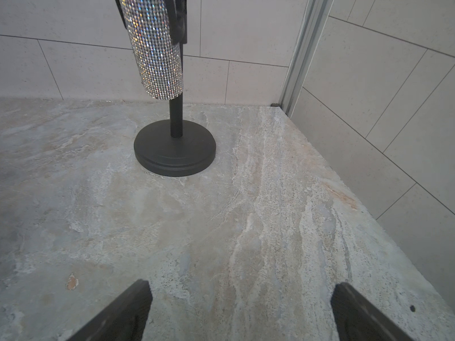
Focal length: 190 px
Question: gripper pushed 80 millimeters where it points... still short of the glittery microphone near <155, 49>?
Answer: yes

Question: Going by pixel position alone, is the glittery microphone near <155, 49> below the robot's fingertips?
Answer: No.

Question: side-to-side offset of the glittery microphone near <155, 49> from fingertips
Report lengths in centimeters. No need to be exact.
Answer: 8 centimeters to the left, approximately.

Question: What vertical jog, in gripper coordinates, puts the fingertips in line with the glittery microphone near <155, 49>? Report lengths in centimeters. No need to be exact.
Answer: Move 11 centimeters up.

